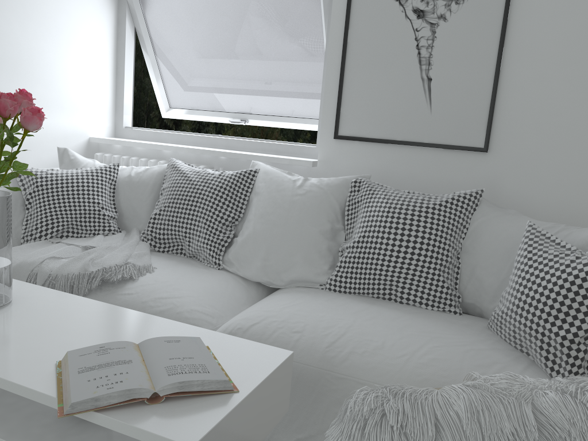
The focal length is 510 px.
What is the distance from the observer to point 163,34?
124 inches

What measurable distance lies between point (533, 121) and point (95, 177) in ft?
6.51

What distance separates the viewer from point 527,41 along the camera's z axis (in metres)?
2.15

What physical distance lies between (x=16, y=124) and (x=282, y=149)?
1.56 meters

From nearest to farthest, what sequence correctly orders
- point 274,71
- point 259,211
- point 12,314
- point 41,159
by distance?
point 12,314, point 259,211, point 41,159, point 274,71

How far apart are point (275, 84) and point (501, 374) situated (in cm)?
251

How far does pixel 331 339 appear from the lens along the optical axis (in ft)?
5.21

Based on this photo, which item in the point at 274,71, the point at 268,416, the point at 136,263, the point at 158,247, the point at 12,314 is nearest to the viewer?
the point at 268,416

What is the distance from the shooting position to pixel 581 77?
2.10 meters

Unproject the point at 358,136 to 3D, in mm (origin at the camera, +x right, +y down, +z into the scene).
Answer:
(311, -406, 2473)

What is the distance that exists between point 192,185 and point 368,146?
86 cm

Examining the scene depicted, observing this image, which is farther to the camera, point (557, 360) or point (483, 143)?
point (483, 143)

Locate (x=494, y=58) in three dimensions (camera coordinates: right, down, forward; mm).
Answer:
(866, -700, 2204)

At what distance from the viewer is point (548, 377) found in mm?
1453

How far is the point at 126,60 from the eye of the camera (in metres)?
3.14

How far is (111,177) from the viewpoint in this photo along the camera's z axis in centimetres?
244

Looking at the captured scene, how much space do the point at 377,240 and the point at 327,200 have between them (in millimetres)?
307

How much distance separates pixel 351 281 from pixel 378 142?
81 cm

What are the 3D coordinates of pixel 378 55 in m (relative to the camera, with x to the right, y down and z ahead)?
(0.39, -0.77, 2.39)

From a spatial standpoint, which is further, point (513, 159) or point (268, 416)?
point (513, 159)

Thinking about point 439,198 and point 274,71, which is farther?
point 274,71

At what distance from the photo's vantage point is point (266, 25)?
2853mm

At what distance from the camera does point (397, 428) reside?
750mm
